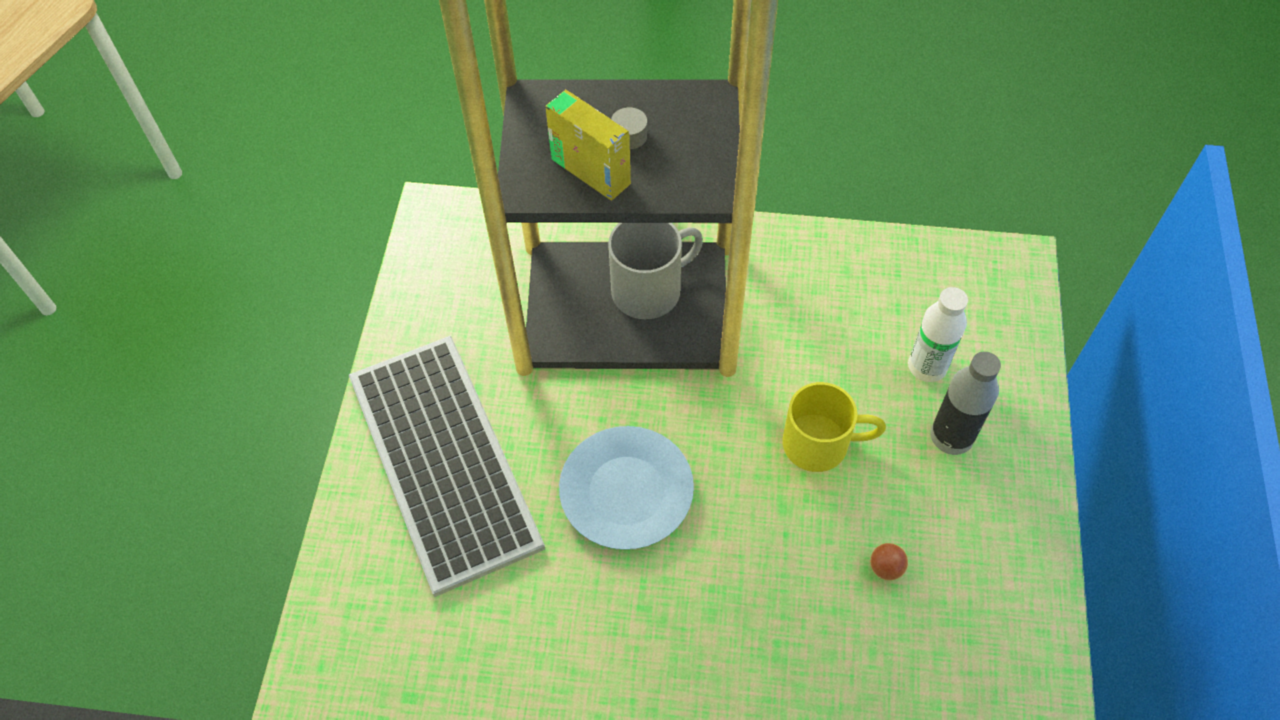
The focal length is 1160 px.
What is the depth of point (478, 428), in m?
1.336
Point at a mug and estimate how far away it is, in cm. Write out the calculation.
Location: (824, 422)
Endpoints: (798, 466), (851, 397)
Span in the image = √((851 - 798)² + (466 - 397)²) = 87 px
Real span ≈ 9.8 cm
Distance from the camera = focal length · real span / span in the image = 1160 · 9.8 / 87 = 130.7 cm
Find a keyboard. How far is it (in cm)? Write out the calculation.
Location: (445, 466)
Endpoints: (391, 485), (498, 443)
Span in the image = √((498 - 391)² + (485 - 443)²) = 115 px
Real span ≈ 12.8 cm
Distance from the camera = focal length · real span / span in the image = 1160 · 12.8 / 115 = 129.1 cm
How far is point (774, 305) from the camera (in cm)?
143.9
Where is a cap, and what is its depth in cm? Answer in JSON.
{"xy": [633, 124], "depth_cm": 116.6}
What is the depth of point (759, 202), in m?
2.351
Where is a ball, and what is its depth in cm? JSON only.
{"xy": [889, 561], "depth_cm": 122.3}
